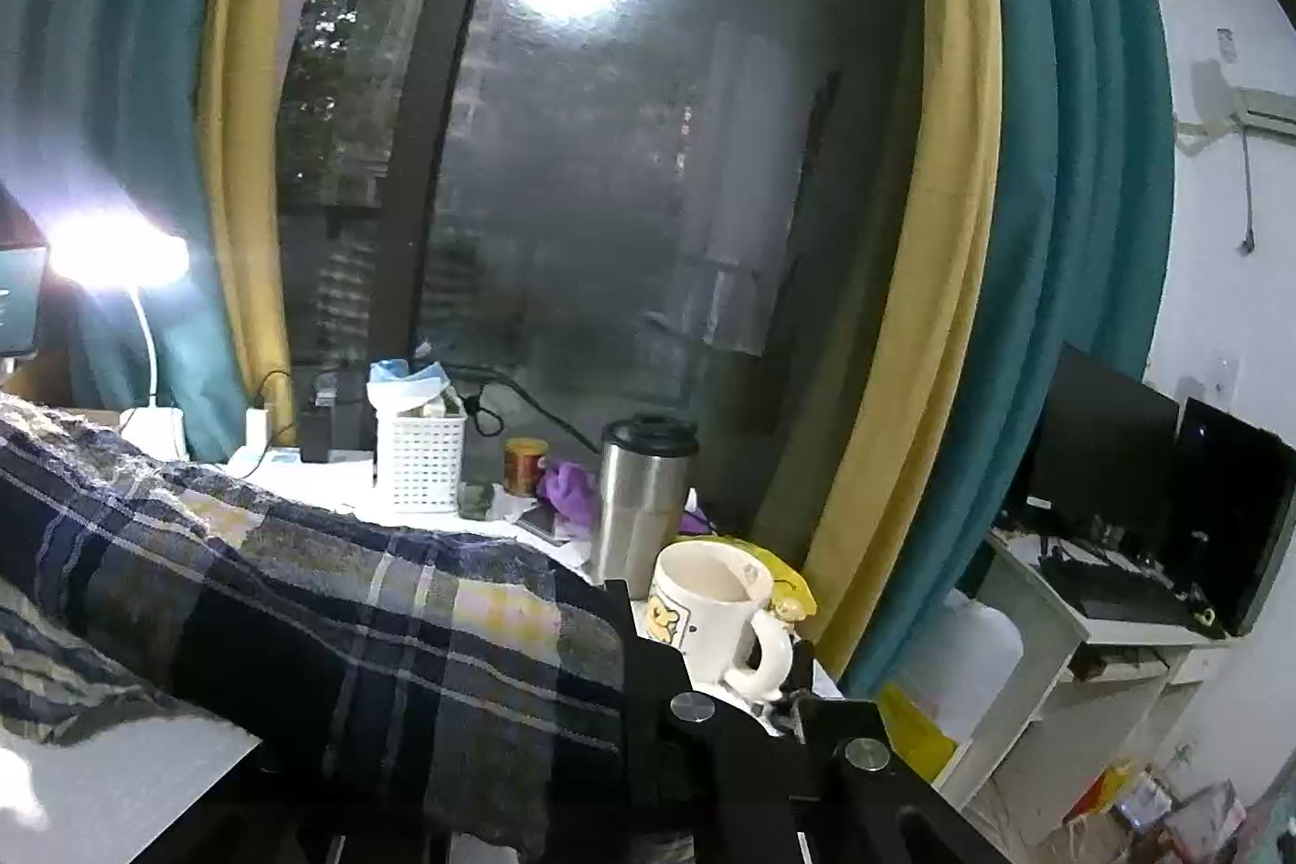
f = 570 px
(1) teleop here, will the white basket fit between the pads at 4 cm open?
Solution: No.
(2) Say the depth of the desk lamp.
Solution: ~40.6 cm.
